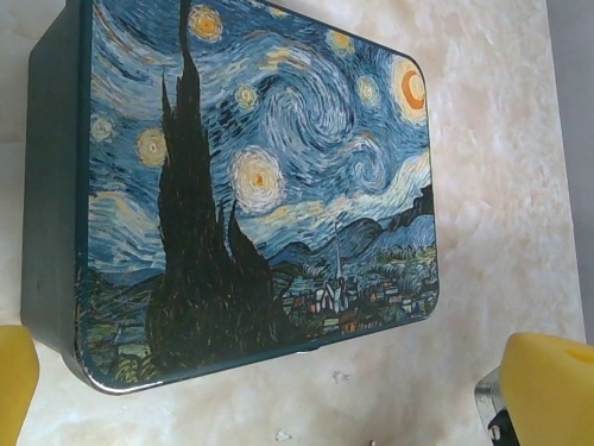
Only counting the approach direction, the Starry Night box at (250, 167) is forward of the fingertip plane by 7.7 centimeters.
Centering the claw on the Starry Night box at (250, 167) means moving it 0.7 centimeters left and 0.6 centimeters up.
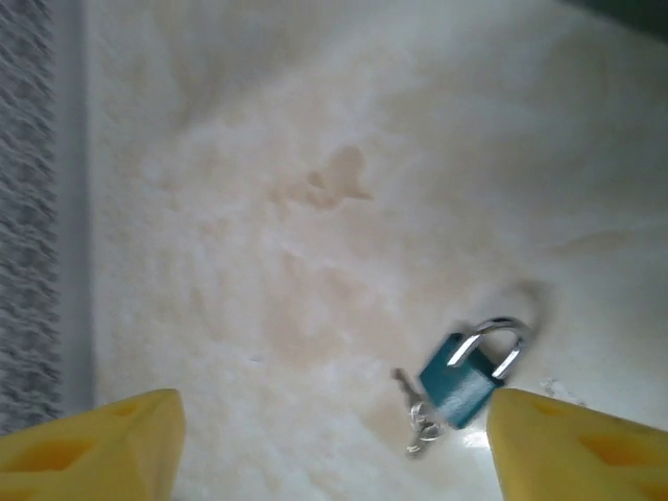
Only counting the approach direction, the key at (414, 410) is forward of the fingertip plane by 5.5 centimeters.
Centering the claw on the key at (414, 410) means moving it 3.3 centimeters right and 5.9 centimeters down.
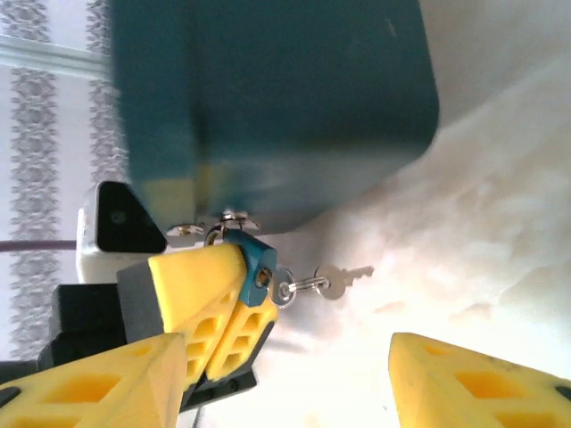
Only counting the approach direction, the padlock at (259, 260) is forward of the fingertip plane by 4.4 centimeters.
